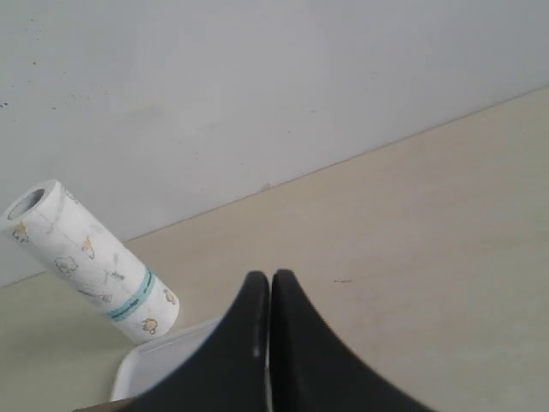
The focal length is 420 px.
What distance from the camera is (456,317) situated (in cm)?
41.4

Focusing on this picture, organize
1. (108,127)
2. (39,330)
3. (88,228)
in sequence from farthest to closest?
1. (39,330)
2. (108,127)
3. (88,228)

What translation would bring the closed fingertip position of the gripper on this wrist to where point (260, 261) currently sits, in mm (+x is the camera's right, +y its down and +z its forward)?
(-18, 72, 487)

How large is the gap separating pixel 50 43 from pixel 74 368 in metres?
0.47

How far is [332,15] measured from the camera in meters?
0.54

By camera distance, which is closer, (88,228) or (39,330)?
(88,228)

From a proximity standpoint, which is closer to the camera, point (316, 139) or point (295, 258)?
point (295, 258)

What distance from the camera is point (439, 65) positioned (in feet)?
1.91

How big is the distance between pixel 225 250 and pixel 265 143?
0.590ft

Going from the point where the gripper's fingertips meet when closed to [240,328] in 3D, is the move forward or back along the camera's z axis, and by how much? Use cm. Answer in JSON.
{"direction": "back", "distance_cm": 3.5}

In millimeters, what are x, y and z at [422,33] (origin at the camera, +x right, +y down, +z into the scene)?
(195, -202, 556)

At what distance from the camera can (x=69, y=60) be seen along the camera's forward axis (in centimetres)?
59.5

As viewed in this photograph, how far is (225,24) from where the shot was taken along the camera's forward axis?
1.822ft

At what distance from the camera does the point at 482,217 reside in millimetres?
485

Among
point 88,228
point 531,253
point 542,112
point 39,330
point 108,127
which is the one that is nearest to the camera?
point 531,253

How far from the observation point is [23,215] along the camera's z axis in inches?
18.56

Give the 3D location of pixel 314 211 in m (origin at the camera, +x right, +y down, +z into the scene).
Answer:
(0.062, 0.034, 0.632)

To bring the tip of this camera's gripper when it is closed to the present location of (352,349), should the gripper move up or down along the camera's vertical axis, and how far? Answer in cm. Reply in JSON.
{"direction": "down", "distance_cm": 13.5}

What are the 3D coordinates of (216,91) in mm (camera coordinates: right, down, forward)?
(-82, -142, 617)

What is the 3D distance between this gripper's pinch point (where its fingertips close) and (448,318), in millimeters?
356

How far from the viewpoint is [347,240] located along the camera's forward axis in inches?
21.90

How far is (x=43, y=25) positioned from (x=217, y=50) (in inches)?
9.06

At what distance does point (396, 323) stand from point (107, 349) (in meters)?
0.43

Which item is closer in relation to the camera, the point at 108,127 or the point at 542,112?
the point at 542,112

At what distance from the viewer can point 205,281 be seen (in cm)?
63.3

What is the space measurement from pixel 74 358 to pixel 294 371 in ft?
2.26

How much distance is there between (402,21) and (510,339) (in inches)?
15.29
